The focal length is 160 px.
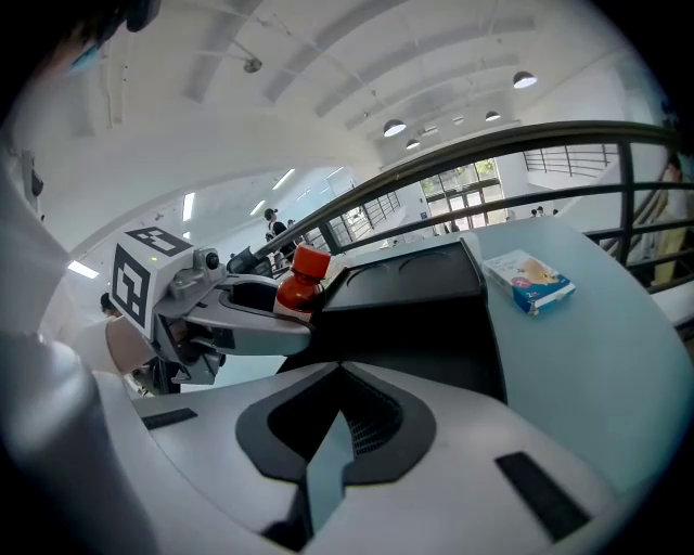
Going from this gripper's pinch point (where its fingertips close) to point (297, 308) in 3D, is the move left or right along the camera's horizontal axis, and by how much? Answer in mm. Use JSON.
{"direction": "left", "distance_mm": 30}

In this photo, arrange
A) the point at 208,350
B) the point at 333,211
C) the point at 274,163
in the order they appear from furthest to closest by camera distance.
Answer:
1. the point at 274,163
2. the point at 333,211
3. the point at 208,350

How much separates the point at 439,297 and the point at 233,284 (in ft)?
0.736

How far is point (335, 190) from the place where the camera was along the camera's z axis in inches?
154.92

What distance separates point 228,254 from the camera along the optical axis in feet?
12.172

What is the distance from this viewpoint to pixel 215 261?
141 mm

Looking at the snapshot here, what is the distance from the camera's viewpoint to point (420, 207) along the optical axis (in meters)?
4.503

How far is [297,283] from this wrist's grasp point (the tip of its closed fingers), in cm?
6.5

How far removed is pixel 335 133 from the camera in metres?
3.012

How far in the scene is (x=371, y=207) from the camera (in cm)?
366.0

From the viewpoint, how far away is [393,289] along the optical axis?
0.229 meters

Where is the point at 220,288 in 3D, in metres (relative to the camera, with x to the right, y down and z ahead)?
(-0.123, 0.008, 0.142)

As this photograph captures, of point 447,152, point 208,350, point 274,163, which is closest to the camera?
point 208,350

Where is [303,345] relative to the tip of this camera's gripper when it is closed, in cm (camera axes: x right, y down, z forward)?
(-2.4, -0.3, 1.4)

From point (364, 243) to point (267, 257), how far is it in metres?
0.765

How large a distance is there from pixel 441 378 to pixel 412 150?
5.569 metres

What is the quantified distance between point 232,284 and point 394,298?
0.632 feet

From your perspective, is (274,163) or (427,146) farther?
(427,146)

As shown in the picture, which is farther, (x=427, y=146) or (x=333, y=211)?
(x=427, y=146)

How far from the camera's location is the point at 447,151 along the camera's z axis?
0.382 m

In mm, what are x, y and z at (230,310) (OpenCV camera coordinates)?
(-88, 23, 112)

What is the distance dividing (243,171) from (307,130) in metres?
1.664

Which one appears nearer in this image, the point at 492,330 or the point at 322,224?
the point at 492,330

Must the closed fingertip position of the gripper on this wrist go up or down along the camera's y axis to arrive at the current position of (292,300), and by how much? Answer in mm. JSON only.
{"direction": "up", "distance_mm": 37}

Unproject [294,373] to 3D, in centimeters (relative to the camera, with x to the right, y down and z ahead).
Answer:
(-2.8, 5.3, 8.5)

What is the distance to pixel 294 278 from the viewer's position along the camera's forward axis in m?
0.133

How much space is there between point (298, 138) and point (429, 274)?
11.842 ft
